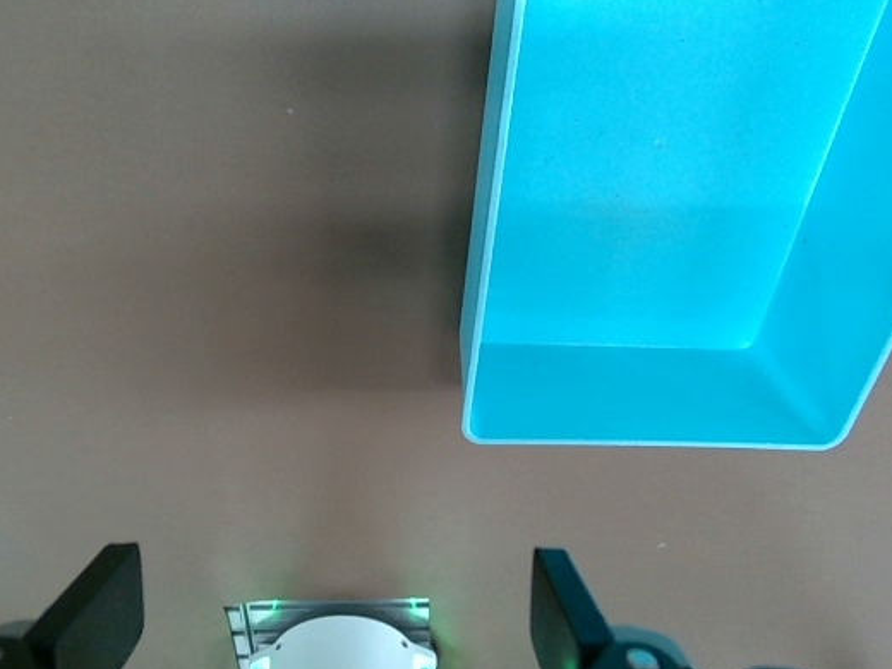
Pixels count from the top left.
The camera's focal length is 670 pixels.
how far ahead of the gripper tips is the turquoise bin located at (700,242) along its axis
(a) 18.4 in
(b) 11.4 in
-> b
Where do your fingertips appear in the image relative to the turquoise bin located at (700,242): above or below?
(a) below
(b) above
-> a
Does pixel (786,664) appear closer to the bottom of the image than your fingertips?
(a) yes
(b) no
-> a
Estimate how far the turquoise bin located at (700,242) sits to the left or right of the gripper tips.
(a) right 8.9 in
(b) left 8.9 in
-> a
